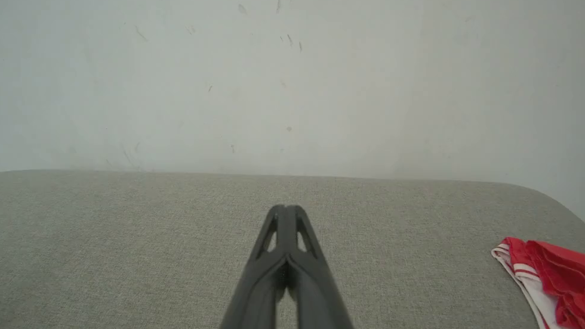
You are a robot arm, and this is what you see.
The range from the camera to point (38, 3) is 54 centimetres.
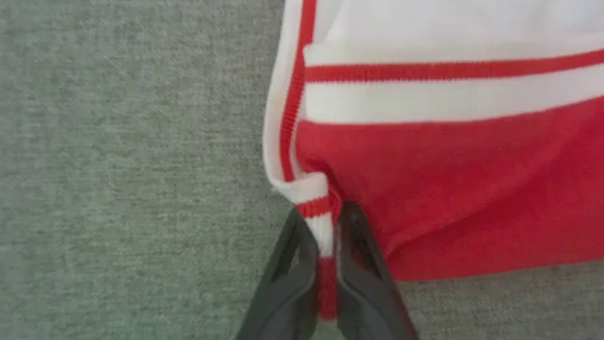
The range from the camera to point (134, 100) is 11 centimetres.
